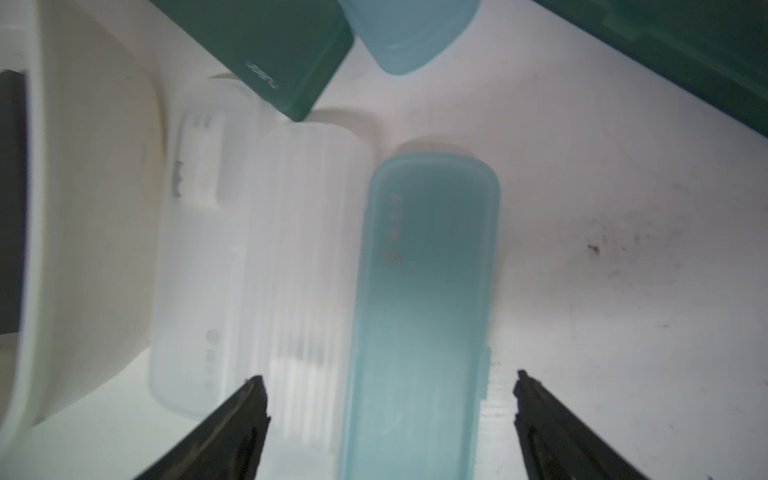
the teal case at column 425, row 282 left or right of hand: right
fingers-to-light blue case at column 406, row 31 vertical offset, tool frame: up 11.8 centimetres
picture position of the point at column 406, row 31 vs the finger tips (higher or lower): higher
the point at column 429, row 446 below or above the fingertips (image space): below
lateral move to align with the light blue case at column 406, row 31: right 1.1 centimetres
